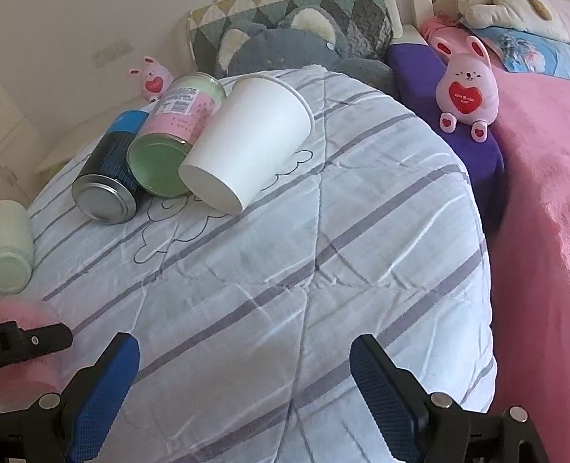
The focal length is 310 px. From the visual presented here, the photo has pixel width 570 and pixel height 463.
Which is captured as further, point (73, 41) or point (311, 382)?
point (73, 41)

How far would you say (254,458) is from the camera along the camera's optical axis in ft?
0.36

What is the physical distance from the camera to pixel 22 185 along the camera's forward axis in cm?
143.1

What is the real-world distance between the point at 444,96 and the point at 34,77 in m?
1.97

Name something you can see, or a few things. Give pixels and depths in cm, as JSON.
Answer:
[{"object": "dark metal can", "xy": [114, 169], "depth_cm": 22.6}, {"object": "white paper cup", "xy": [249, 139], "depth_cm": 18.9}, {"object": "green lid", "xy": [173, 143], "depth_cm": 21.3}, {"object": "pale green jar", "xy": [6, 244], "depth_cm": 21.5}]

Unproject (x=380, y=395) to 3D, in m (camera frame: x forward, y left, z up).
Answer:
(0.084, -0.032, -0.050)

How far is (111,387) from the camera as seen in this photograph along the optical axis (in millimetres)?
77

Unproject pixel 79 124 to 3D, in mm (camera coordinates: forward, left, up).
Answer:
(1473, 1193, 674)

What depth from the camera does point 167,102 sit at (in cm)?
24.1

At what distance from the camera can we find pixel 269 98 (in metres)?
0.20

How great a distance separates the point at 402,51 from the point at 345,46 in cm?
17.0

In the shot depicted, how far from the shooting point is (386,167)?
209 mm

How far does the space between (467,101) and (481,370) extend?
1.375 ft

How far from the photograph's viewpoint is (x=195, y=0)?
92.9 centimetres

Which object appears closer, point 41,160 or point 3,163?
point 3,163

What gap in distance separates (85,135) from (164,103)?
4.663 ft

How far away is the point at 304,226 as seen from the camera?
19.1cm

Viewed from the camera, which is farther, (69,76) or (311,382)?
(69,76)
